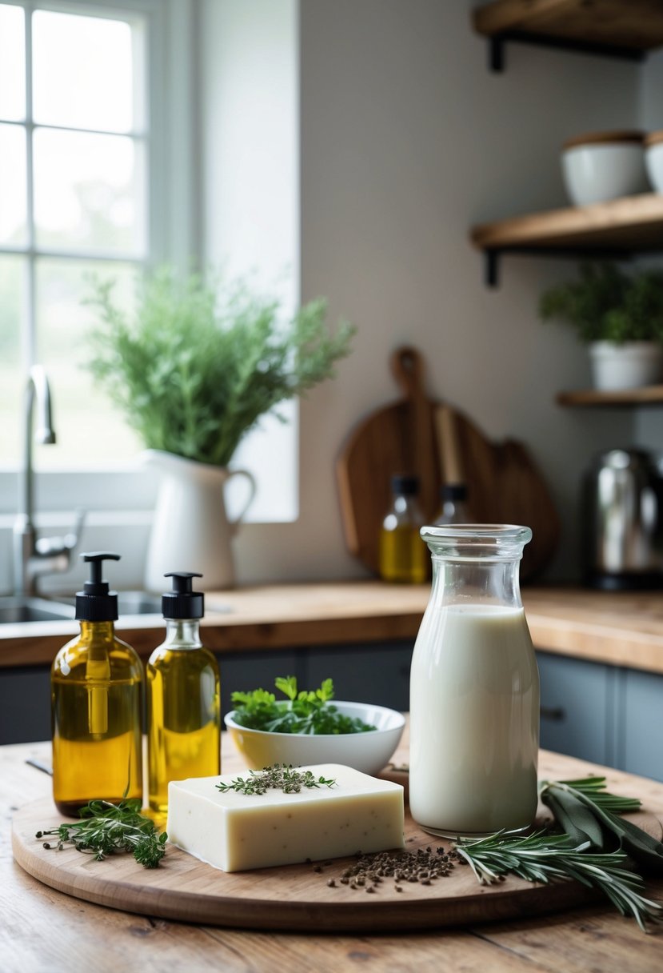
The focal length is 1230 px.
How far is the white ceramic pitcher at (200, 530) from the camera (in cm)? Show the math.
Edge pixels: (155, 450), (156, 593)
Actual size ≈ 29.3 cm
Apparent size = sqrt((156 - 155)^2 + (593 - 450)^2) = 143 px
Distance from the camera = focal length * actual size / apparent size = 1230 * 29.3 / 143 = 252.0 cm
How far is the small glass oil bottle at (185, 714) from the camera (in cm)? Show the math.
Edge pixels: (167, 574), (162, 827)
Actual size ≈ 21.3 cm
Apparent size = sqrt((167 - 162)^2 + (827 - 574)^2) = 253 px
Distance from the camera = focal length * actual size / apparent size = 1230 * 21.3 / 253 = 103.6 cm
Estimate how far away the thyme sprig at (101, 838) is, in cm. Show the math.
Edge pixels: (36, 833), (165, 854)
Actual size ≈ 10.1 cm
Apparent size = sqrt((165 - 36)^2 + (854 - 833)^2) = 131 px
Distance from the camera = focal length * actual size / apparent size = 1230 * 10.1 / 131 = 94.8 cm
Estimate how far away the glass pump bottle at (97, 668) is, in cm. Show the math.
Edge pixels: (97, 552), (97, 800)
Actual size ≈ 20.6 cm
Apparent size = 800 - 552 = 248 px
Distance from the camera = focal length * actual size / apparent size = 1230 * 20.6 / 248 = 102.2 cm
